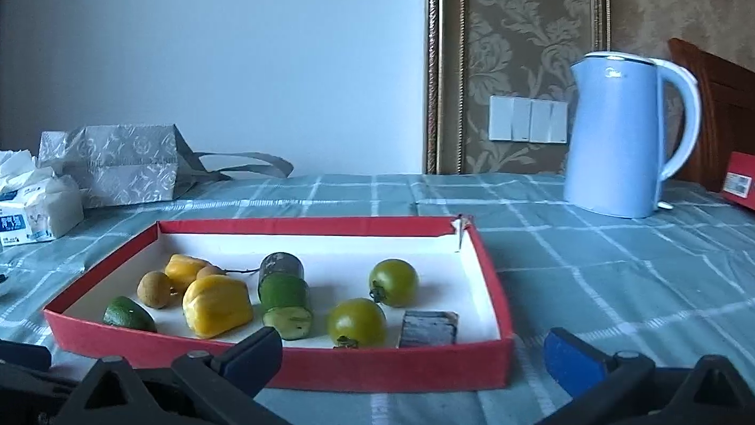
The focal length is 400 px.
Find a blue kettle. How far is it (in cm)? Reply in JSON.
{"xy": [618, 169], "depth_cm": 49.4}
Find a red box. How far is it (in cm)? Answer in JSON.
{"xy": [463, 364], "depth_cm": 19.2}
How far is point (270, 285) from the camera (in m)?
0.244
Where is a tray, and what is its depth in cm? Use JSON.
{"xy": [339, 251], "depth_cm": 36.0}
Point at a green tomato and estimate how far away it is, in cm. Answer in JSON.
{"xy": [392, 282], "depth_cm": 27.1}
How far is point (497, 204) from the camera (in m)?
0.535
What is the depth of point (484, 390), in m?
0.204
